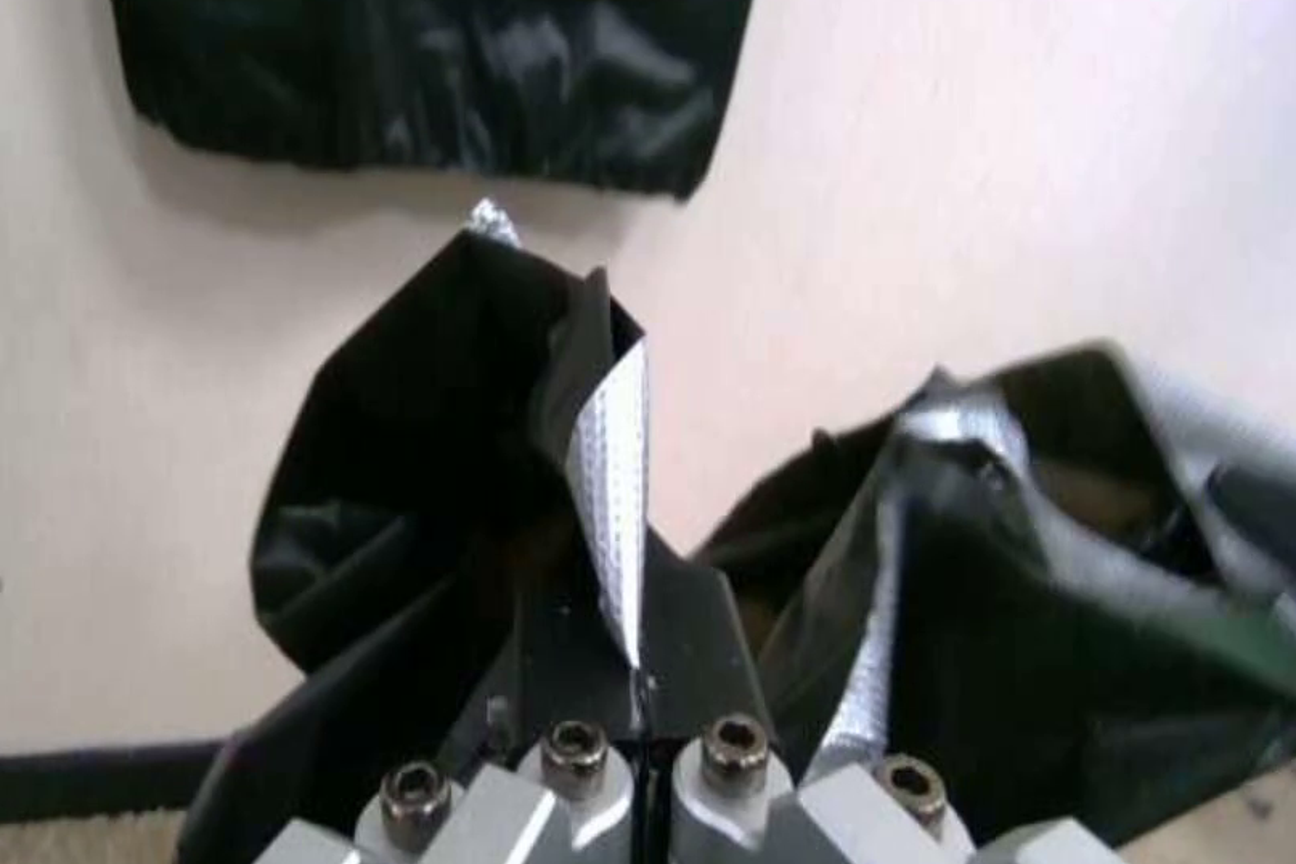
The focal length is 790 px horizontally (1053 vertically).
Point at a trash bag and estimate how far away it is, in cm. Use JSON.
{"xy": [578, 68], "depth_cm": 39.5}
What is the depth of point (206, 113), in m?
0.349
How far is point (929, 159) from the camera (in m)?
0.527
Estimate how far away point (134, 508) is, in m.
0.481
